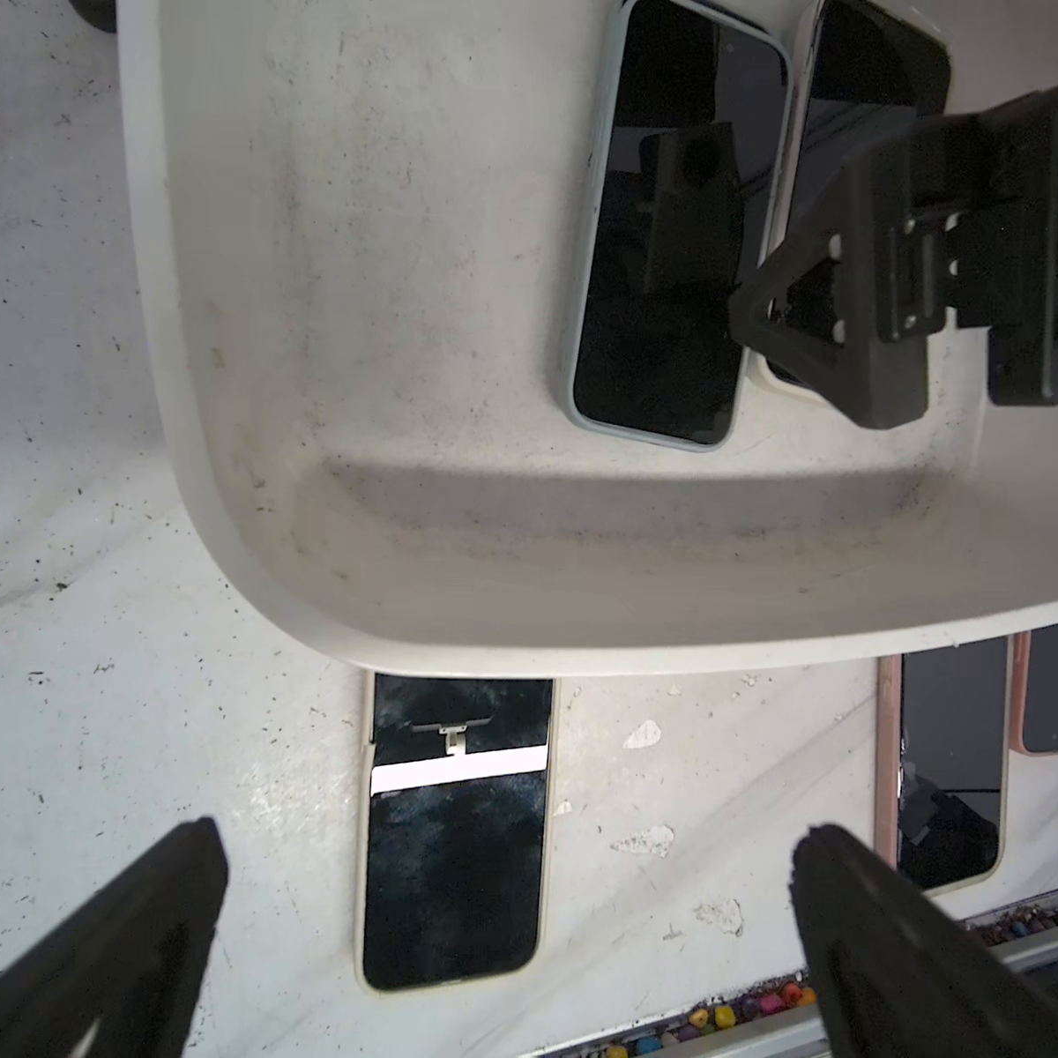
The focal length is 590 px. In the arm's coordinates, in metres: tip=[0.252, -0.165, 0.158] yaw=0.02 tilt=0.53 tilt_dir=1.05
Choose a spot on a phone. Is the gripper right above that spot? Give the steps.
Phone: pixel (691, 119)
Going straight down, the gripper lands at: (412, 653)
Error right in the picture ≈ 0.109 m
Error up in the picture ≈ 0.197 m
Picture right, in the arm's axes = (cos(yaw), sin(yaw)) = (cos(0.02), sin(0.02)) = (1.000, 0.020)
Picture up, in the arm's axes = (-sin(yaw), cos(yaw)) = (-0.020, 1.000)
Move = error right · picture right + error up · picture up = 0.109 · (1.000, 0.020) + 0.197 · (-0.020, 1.000) = (0.105, 0.199) m
New position = tip + move = (0.252, -0.165) + (0.105, 0.199) = (0.357, 0.034) m
Length of the move = √(0.105² + 0.199²) = 0.225 m
Lined up (within 0.02 m)? 0.225 ≥ 0.02, so no
